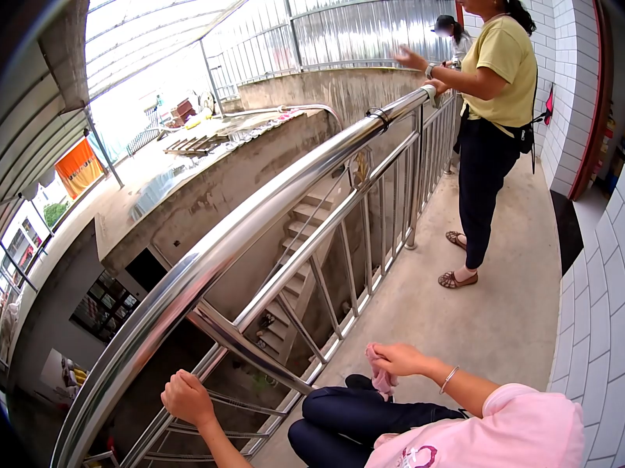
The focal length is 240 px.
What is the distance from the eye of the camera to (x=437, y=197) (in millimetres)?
1769

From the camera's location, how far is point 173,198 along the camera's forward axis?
245.4cm

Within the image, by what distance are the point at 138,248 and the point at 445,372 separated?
2.952 meters

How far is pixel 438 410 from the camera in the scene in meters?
0.428

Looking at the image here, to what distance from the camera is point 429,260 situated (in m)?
1.309

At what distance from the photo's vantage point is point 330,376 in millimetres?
965

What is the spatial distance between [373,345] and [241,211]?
1.261 ft

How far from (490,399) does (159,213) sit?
2.930 metres

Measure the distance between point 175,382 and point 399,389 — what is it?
36.27 inches

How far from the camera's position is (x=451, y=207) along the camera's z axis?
1.640 m

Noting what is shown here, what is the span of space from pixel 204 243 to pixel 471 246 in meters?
1.155

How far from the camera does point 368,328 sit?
3.655 ft

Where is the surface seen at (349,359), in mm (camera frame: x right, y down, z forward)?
(164, 582, 996)

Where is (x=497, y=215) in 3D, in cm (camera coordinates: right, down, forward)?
(133.6, -15.7, 137.7)

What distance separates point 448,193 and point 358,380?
5.331ft

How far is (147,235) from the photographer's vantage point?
2226mm

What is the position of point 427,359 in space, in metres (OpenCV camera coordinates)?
(0.219, 0.243, 0.381)

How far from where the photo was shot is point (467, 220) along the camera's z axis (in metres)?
0.926
